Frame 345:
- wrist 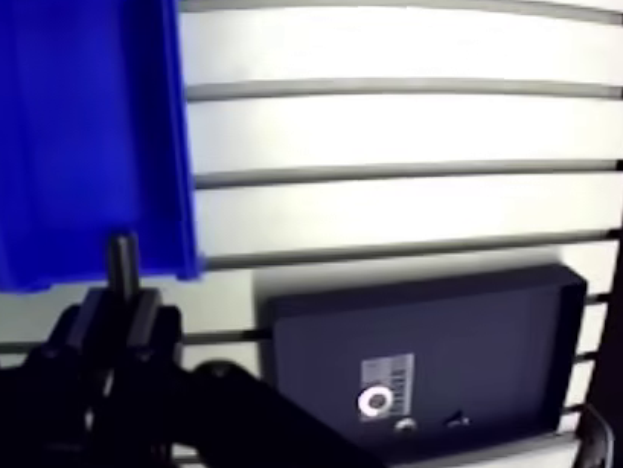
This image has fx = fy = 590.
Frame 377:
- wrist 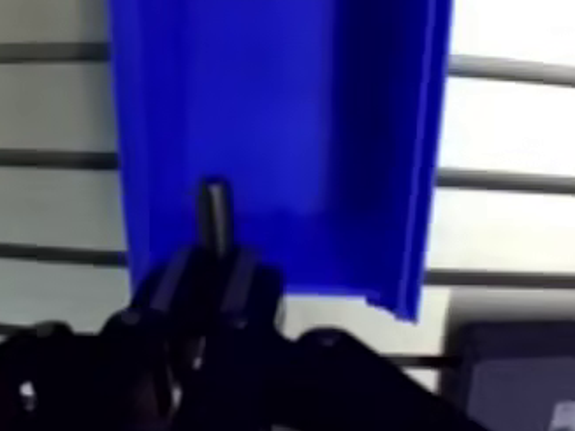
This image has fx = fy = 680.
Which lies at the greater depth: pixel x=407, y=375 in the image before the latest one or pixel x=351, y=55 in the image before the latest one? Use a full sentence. Of the pair pixel x=407, y=375 in the image before the latest one and pixel x=351, y=55 in the image before the latest one, the one farther out is pixel x=407, y=375 in the image before the latest one.
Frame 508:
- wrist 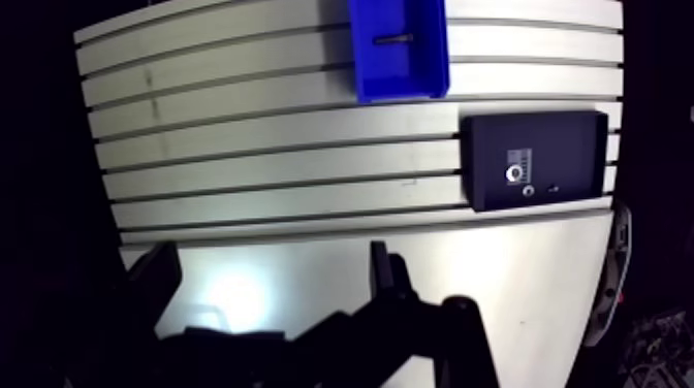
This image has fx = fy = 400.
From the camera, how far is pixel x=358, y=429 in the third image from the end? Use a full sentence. The image puts pixel x=358, y=429 in the third image from the end at a depth of 39.2 cm.
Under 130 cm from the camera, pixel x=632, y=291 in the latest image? nope
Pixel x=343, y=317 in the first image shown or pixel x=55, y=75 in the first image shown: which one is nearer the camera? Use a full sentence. Measured from the camera, the closer of pixel x=343, y=317 in the first image shown and pixel x=55, y=75 in the first image shown is pixel x=55, y=75 in the first image shown.
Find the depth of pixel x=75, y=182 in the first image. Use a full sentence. The range from the camera to pixel x=75, y=182 in the first image is 30.9 cm.
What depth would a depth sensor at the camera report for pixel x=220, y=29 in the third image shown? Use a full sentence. Seen from the camera, pixel x=220, y=29 in the third image shown lies at a depth of 45.2 cm.
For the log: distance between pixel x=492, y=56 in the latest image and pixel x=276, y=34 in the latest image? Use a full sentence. The actual distance between pixel x=492, y=56 in the latest image and pixel x=276, y=34 in the latest image is close to 27.7 cm.
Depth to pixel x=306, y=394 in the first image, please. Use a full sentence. The z-distance from the camera to pixel x=306, y=394 in the first image is 37.5 cm.
